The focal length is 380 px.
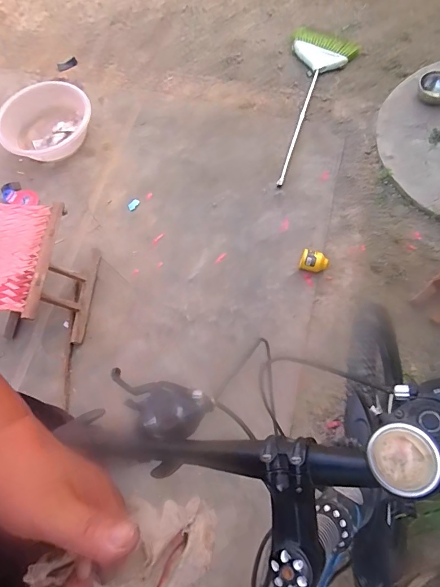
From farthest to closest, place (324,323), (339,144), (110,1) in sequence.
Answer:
(110,1), (339,144), (324,323)

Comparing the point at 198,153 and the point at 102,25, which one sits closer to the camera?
the point at 198,153

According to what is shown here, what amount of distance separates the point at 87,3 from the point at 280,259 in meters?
1.434

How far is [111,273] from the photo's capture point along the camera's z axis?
1192 millimetres

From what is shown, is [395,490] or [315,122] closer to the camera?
[395,490]

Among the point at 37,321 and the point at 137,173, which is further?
the point at 137,173

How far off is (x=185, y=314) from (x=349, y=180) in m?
0.719

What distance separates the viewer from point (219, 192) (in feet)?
4.295

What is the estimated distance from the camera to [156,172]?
4.392ft

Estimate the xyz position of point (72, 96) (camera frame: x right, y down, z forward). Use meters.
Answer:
(-0.543, -0.724, 1.388)

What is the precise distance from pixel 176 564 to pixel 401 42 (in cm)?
181.1

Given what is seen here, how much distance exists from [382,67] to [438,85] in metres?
0.228

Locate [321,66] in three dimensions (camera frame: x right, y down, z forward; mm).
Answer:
(387, -863, 1433)

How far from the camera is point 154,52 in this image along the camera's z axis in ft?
5.004

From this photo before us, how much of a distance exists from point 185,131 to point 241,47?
1.503 feet

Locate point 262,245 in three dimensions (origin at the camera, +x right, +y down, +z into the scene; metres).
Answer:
(0.140, -0.156, 1.236)

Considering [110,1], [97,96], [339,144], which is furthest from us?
[110,1]

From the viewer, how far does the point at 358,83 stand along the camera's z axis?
141.9 cm

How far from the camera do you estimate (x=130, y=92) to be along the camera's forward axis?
1.481m

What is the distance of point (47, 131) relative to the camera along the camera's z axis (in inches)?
55.19

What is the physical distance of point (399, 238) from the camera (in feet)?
3.985

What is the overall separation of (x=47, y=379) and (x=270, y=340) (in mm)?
653

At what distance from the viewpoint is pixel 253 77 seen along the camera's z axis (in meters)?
1.474
